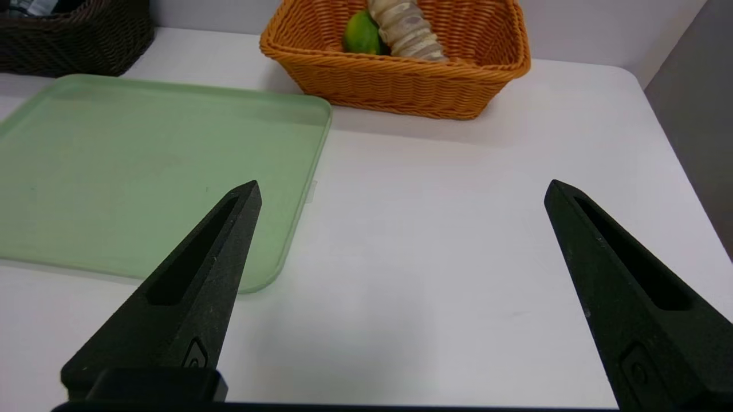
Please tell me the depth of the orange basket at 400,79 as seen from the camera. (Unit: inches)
It's 16.0 inches away.
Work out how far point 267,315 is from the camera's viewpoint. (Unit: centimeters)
It's about 30.4 centimeters away.
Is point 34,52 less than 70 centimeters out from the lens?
yes
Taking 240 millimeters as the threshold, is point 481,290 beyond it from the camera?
yes
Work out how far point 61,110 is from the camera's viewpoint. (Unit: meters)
Close to 0.461 meters.
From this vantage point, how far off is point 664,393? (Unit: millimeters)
That's 67 millimeters.
